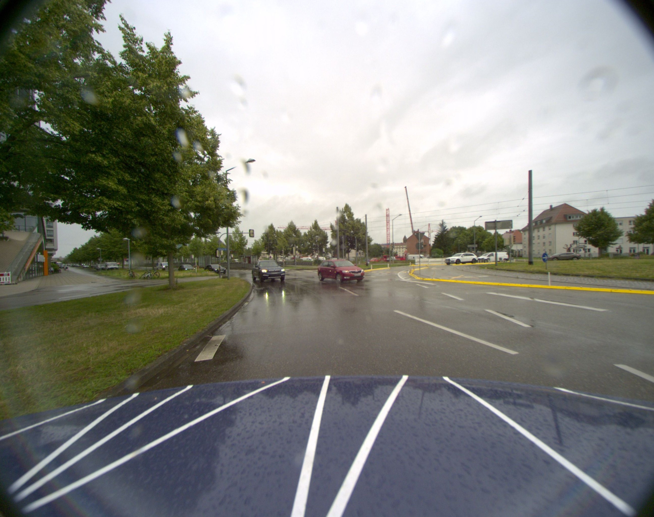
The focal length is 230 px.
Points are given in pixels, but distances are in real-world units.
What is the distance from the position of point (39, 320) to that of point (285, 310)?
817 cm

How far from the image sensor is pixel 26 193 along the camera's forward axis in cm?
824

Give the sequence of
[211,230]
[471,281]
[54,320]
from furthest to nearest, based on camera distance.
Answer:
[211,230]
[471,281]
[54,320]

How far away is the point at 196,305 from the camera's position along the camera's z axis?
889cm

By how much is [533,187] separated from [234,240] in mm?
44520

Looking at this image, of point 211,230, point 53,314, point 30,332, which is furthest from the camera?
point 211,230

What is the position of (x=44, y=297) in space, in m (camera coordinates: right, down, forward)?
(-15.67, 1.99, 12.67)

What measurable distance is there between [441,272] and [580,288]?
979 cm

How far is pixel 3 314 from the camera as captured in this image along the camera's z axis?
849 centimetres

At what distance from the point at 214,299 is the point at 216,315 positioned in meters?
3.50

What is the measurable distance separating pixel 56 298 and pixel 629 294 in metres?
24.4

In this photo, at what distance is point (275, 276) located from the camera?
16.9 metres

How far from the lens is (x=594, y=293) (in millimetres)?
7502

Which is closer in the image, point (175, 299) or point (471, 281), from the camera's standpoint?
point (175, 299)

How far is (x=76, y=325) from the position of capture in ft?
22.4

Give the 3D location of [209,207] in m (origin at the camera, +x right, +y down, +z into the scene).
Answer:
(-6.03, -2.71, 11.66)

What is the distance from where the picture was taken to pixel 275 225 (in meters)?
76.3

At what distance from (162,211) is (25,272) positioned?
101 feet

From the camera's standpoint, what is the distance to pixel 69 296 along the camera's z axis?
12717 mm

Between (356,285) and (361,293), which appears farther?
(356,285)

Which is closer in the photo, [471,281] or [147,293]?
[471,281]

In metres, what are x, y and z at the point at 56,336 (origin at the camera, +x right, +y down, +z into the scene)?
(-6.73, 1.86, 5.69)

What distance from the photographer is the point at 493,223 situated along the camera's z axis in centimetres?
1993
